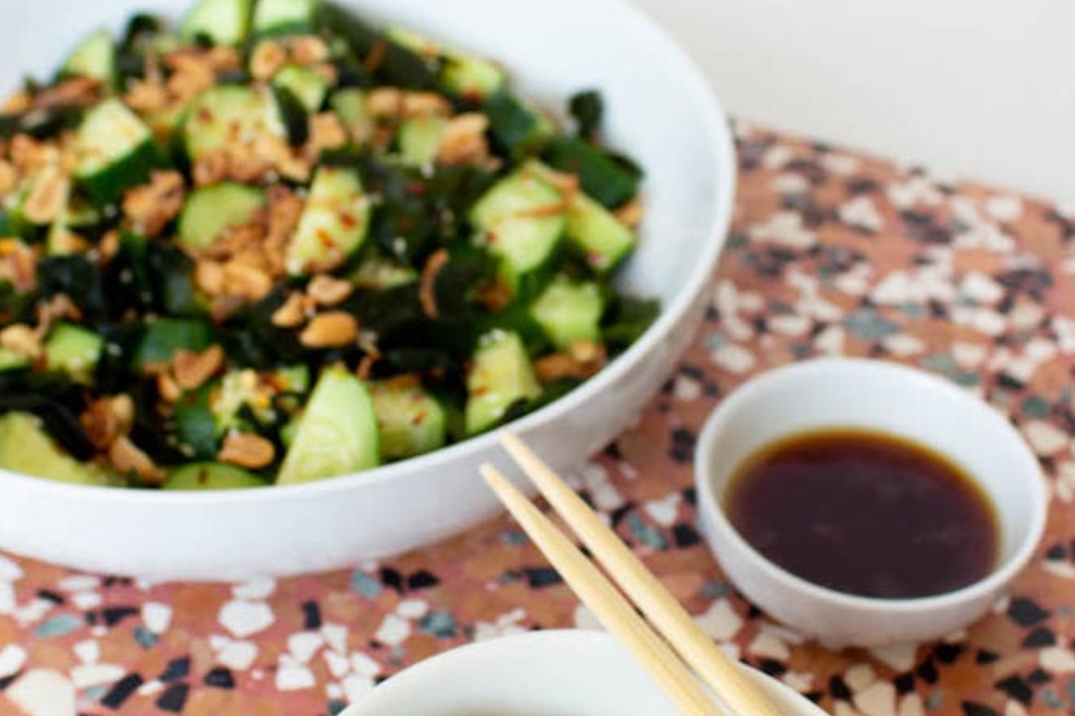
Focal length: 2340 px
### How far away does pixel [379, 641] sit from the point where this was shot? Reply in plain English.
I'd estimate 0.524 m.

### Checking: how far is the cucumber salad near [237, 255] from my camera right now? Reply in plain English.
0.564 m, roughly.

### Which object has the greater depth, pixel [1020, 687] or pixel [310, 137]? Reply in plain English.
Pixel [310, 137] sits farther back.

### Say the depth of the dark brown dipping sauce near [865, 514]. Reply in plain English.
Somewhere near 0.530 m.

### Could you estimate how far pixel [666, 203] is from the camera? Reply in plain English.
Approximately 0.588 m.

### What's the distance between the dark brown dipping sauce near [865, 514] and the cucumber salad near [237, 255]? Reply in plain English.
Just about 0.162 m.

